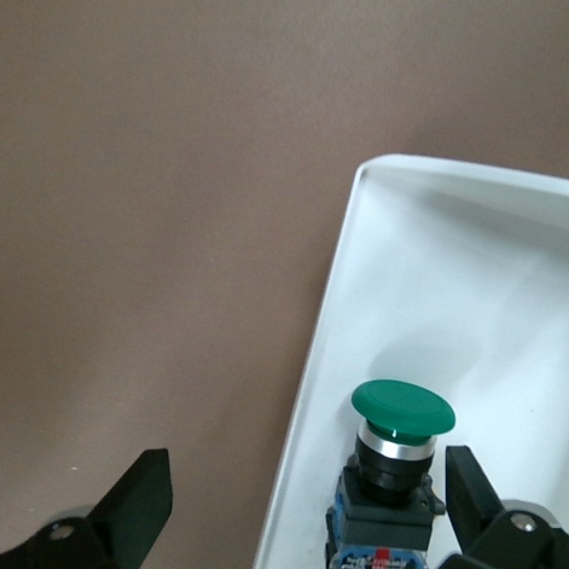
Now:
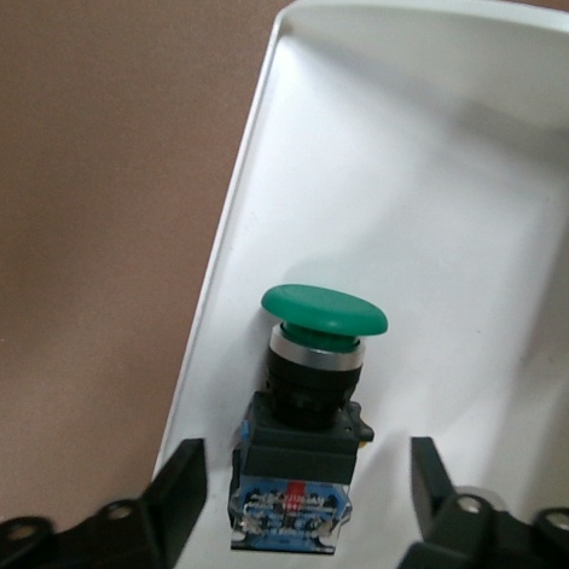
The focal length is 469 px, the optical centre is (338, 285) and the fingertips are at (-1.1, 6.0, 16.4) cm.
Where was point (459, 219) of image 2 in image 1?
[513, 317]
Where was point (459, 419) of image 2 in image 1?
[517, 486]
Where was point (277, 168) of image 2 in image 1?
[358, 285]
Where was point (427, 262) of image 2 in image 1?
[485, 355]
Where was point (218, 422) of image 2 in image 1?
[312, 490]
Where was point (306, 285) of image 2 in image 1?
[386, 380]
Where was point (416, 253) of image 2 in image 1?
[475, 347]
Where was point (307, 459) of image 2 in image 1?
[391, 530]
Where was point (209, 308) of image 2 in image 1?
[306, 401]
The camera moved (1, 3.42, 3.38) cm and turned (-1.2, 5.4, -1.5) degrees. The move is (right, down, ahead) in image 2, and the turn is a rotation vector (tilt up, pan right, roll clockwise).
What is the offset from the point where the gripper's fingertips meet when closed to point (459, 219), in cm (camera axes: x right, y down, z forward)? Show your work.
Match in image 1: (513, 317)
Lens distortion: small
Corrected for the turn = (513, 317) rotated by (1.2, -5.4, 1.5) degrees = (463, 310)
Parallax in y = 310 − 219 = 91 px
Pixels from centre = 310 − 285 = 25 px
Depth = (focal length × move down − pixels from centre × move ahead) / parallax = (469 × 3.42 − 25 × 3.38) / 91 = (1603.98 − 84.5) / 91 = 1519.48 / 91 = 16.7 cm
Right of the camera = (x − centre x) × depth / focal length = (459 − 338) × 16.7 / 469 = 4.3 cm
Down from the camera = (y − centre y) × depth / focal length = (219 − 285) × 16.7 / 469 = -2.4 cm
Offset = (right, down, depth) − fingertips = (4.3, -2.4, 16.7) − (-1.1, 6.0, 16.4) = (5.4, -8.4, 0.3) cm
Is that point where the fingertips would close? no
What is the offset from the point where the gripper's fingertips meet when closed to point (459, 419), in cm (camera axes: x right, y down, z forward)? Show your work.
Match in image 1: (517, 486)
Lens distortion: small
Corrected for the turn = (517, 486) rotated by (1.2, -5.4, 1.5) degrees = (462, 473)
Parallax in y = 473 − 419 = 54 px
Pixels from centre = 473 − 285 = 188 px
Depth = (focal length × move down − pixels from centre × move ahead) / parallax = (469 × 3.42 − 188 × 3.38) / 54 = (1603.98 − 635.44) / 54 = 968.54 / 54 = 17.9 cm
Right of the camera = (x − centre x) × depth / focal length = (459 − 338) × 17.9 / 469 = 4.6 cm
Down from the camera = (y − centre y) × depth / focal length = (419 − 285) × 17.9 / 469 = 5.1 cm
Offset = (right, down, depth) − fingertips = (4.6, 5.1, 17.9) − (-1.1, 6.0, 16.4) = (5.7, -0.9, 1.5) cm
Is that point where the fingertips would close? no
